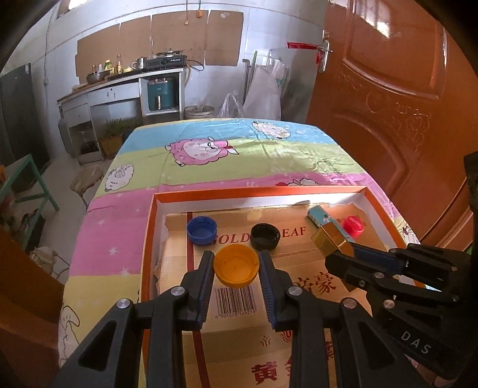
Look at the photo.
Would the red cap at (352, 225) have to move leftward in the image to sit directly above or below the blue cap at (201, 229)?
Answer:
yes
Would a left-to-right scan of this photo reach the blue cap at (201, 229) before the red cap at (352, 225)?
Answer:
yes
